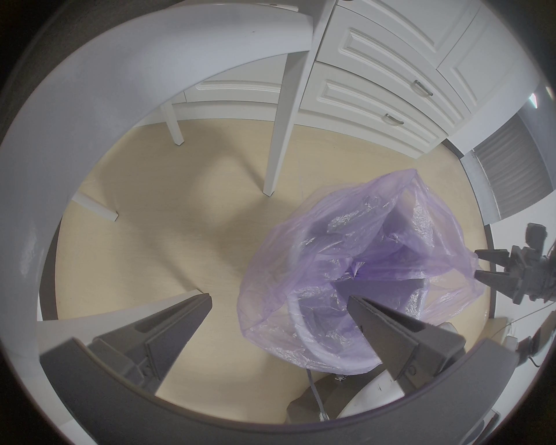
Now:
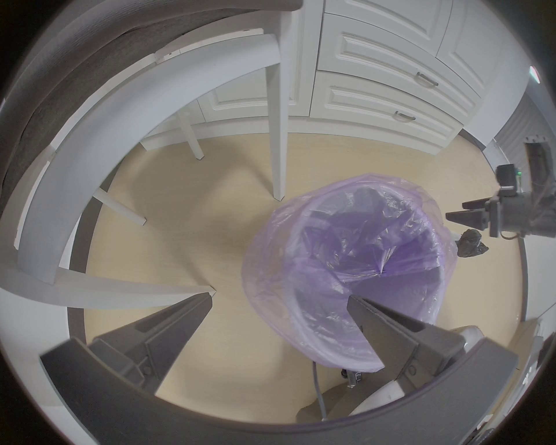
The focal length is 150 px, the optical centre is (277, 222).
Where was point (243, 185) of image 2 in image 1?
[225, 175]
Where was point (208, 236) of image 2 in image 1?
[188, 231]
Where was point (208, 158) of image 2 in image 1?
[190, 144]
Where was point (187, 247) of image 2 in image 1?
[165, 244]
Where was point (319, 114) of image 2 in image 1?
[309, 106]
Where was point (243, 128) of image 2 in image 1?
[228, 113]
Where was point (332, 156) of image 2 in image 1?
[319, 151]
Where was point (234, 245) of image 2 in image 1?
[217, 242]
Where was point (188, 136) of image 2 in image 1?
[167, 116]
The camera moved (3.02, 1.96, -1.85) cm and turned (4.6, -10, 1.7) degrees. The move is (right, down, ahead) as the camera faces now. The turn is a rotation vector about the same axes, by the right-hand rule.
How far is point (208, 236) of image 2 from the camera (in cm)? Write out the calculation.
In image 1: (188, 231)
Lens distortion: too large to triangulate
Depth by eye ≈ 40.9 cm
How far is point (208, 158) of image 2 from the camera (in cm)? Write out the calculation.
In image 1: (190, 144)
Lens distortion: too large to triangulate
Depth by eye ≈ 52.4 cm
